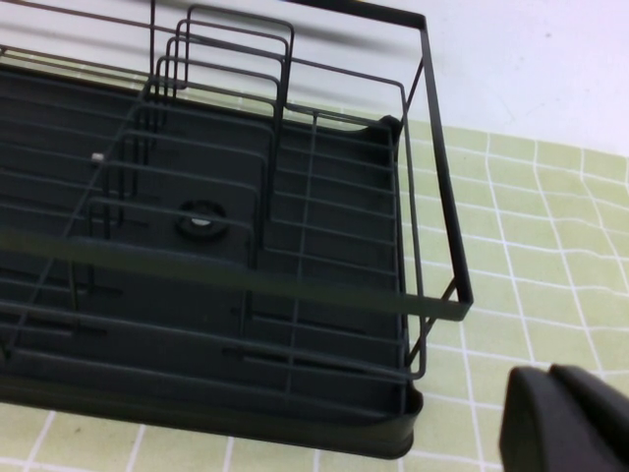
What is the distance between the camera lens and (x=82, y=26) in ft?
1.99

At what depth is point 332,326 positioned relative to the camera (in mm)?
419

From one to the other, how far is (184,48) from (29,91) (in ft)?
0.51

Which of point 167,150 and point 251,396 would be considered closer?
point 251,396

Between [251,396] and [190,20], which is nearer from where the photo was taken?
[251,396]

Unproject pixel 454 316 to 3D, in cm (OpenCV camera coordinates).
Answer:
(7.0, 3.5, 28.1)

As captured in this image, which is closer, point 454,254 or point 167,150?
point 454,254

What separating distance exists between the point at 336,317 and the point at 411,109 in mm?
329

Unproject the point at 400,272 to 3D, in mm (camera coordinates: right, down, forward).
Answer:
(75, 24, 468)

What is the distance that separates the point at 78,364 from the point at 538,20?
1.711 feet

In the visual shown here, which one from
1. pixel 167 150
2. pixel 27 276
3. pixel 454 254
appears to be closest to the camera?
pixel 454 254

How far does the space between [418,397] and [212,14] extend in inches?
16.87

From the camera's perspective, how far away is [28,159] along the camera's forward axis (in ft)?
1.62

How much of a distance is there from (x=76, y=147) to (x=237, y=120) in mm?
150

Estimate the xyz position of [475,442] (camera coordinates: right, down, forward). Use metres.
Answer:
(0.112, 0.132, 0.394)

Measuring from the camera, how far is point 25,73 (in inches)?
22.74

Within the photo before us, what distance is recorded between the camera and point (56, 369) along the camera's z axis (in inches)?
13.94

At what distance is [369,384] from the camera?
386mm

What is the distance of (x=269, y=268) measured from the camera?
0.45 meters

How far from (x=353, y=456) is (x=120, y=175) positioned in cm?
28.5

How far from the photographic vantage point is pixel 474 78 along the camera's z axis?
63.2 cm

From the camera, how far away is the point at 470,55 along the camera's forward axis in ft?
2.02

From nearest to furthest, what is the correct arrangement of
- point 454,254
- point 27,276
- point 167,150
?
point 454,254 < point 27,276 < point 167,150
